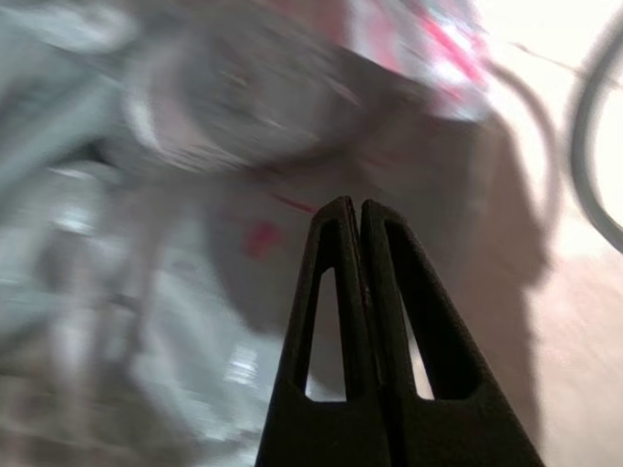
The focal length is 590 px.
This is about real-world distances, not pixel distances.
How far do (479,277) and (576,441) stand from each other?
23.3 centimetres

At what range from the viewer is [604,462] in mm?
595

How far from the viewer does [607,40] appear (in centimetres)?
38.7

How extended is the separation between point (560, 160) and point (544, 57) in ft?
0.26

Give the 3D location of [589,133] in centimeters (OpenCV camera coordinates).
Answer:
(20.1, -7.2, 42.1)

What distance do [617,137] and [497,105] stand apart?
0.09 m

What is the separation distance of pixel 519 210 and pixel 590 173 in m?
0.06

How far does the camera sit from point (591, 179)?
1.441 feet

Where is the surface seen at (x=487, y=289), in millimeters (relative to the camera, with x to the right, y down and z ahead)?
(149, 48, 497)

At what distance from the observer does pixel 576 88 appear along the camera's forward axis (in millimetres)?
404

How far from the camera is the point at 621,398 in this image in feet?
1.81

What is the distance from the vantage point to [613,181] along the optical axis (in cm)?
44.0

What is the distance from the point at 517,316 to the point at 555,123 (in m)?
0.18

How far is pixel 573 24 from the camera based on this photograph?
0.38 metres

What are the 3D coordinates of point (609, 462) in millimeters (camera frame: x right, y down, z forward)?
(307, 237, 595)

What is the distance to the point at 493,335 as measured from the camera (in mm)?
520

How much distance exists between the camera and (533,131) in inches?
16.62
